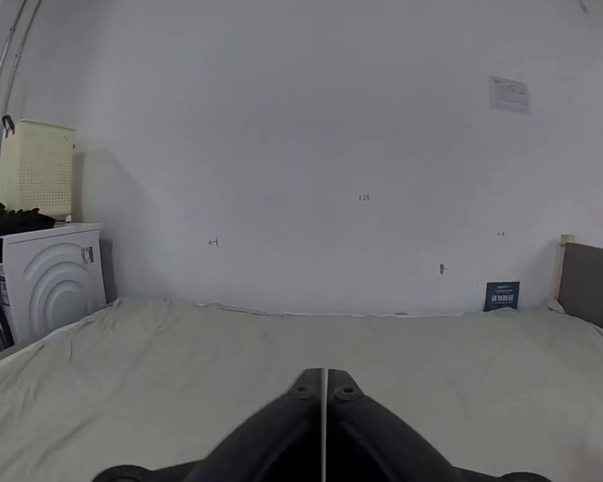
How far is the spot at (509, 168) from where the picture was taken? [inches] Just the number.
40.0

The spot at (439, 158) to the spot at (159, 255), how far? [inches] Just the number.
52.3

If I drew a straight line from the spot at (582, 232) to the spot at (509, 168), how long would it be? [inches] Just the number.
21.5

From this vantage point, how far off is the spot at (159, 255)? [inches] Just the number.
51.4

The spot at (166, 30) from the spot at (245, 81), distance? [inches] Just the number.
24.5

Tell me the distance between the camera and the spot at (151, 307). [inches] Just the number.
42.4

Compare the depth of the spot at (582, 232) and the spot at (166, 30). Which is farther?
spot at (166, 30)

